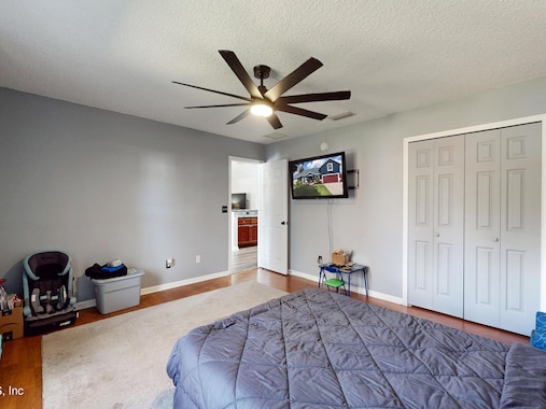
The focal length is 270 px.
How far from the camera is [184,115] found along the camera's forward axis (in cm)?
372

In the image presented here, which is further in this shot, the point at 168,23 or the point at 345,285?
the point at 345,285

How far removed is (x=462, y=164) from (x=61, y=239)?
15.6 ft

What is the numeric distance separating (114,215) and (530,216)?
187 inches

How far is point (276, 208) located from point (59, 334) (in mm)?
3574

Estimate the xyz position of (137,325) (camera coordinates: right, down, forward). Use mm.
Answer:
(-1464, 1300, 2844)

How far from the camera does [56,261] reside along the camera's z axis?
2973 millimetres

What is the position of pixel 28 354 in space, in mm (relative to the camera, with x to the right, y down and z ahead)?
(-2135, 1309, 2274)

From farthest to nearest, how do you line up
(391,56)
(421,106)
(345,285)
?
(345,285) > (421,106) > (391,56)

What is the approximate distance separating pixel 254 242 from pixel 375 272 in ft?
14.8

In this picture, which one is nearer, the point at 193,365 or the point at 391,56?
the point at 193,365

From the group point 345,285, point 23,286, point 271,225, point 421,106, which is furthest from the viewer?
point 271,225

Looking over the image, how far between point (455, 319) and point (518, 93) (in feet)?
8.22

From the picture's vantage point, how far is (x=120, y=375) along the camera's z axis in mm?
2034

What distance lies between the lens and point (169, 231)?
13.5 feet

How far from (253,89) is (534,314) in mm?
3422

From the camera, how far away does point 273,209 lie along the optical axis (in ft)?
17.2

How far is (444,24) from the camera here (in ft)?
6.21

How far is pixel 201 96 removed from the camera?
9.96ft

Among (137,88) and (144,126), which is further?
(144,126)

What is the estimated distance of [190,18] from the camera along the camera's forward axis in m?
1.81

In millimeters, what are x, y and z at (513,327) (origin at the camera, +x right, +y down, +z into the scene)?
(2453, 1265, 2862)

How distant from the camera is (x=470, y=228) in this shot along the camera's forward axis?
311 centimetres
